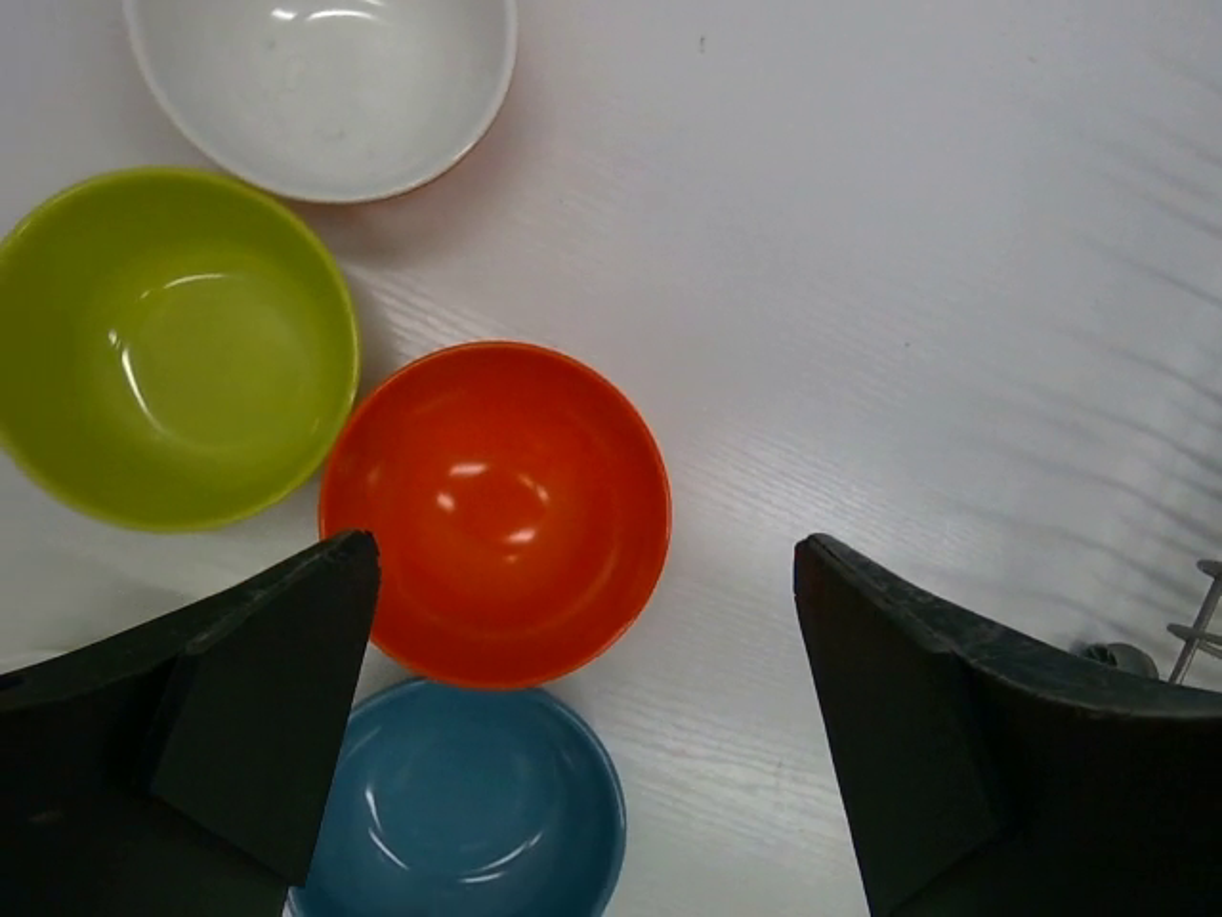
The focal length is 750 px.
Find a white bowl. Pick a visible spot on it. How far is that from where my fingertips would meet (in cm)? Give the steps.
Where the fingertips would meet: at (587, 550), depth ≈ 14.9 cm
White bowl: at (325, 100), depth ≈ 27.1 cm
Ahead = object depth - fingertip depth = 27.1 - 14.9 = 12.2 cm
Right of the fingertips ≈ -10.1 cm
Down from the fingertips ≈ -15.1 cm
Distance = sqrt(ahead^2 + right^2 + down^2) = sqrt(12.2^2 + (-10.1)^2 + (-15.1)^2) = 21.9 cm
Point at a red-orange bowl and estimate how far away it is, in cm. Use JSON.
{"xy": [503, 472], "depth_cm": 28.0}
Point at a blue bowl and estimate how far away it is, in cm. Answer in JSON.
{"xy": [472, 803], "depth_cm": 29.1}
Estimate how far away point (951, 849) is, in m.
0.083
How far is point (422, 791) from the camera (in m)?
0.289
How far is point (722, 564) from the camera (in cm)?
30.8
